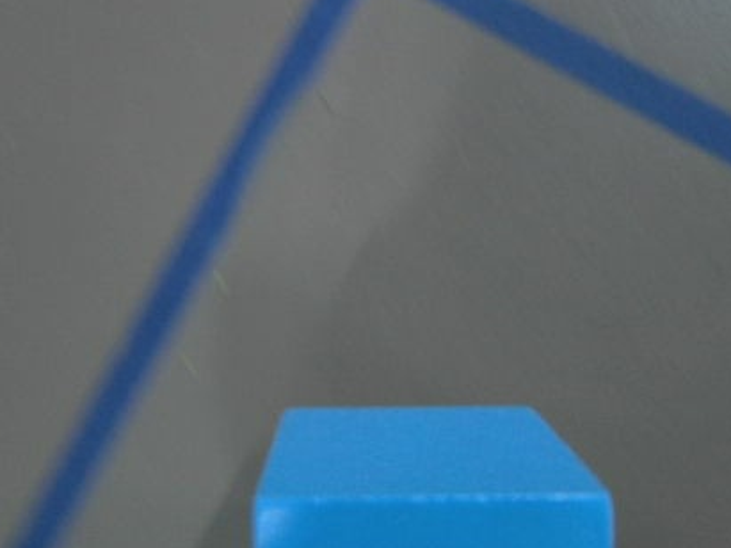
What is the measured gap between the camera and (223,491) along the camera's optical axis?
0.204m

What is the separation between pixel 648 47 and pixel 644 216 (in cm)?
4.0

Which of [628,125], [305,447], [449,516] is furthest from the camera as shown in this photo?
[628,125]

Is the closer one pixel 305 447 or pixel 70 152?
pixel 305 447

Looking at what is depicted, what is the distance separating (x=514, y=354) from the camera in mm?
196

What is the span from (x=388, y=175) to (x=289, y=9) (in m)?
0.048

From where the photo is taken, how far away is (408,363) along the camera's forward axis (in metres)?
0.198

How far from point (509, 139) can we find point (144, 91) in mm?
92

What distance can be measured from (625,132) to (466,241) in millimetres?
45

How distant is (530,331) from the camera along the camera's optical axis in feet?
0.641

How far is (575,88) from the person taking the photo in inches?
7.59

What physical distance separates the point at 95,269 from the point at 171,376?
0.110 feet

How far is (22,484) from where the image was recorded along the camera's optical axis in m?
0.210

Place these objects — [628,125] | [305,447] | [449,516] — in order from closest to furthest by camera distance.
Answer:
[449,516], [305,447], [628,125]

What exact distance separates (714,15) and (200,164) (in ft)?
0.418

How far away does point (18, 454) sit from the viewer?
0.210 metres

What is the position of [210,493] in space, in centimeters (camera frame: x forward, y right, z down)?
(20.4, -3.8, 5.3)

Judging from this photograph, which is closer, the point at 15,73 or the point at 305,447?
the point at 305,447

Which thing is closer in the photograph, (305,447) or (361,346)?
(305,447)

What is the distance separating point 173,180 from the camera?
204 mm

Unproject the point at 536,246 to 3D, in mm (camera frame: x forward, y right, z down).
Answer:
(194, 40, -7)

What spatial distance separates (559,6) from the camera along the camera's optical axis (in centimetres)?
19.3

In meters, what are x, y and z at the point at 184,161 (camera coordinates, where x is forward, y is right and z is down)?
(0.203, -0.046, -0.028)
